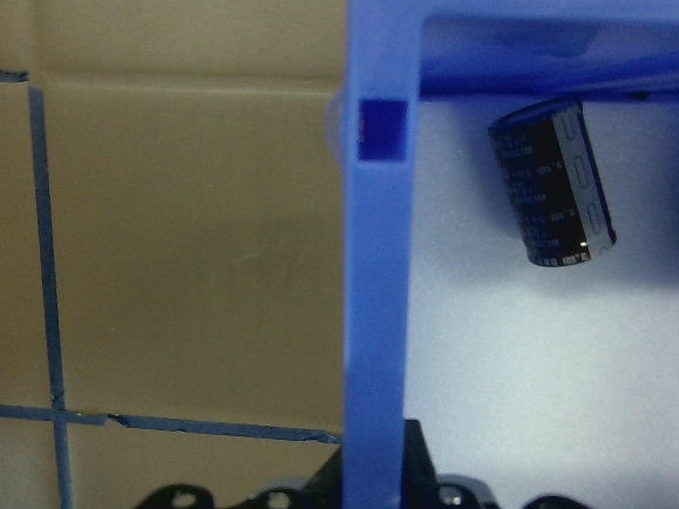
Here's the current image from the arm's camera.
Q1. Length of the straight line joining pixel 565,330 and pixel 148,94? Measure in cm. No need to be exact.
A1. The distance is about 29cm.

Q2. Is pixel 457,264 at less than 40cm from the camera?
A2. Yes.

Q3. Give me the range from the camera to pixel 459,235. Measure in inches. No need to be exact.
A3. It's roughly 11in from the lens.

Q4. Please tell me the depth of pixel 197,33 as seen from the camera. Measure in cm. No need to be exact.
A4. Depth: 34cm.

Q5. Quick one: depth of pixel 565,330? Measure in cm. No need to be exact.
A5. Close to 30cm.

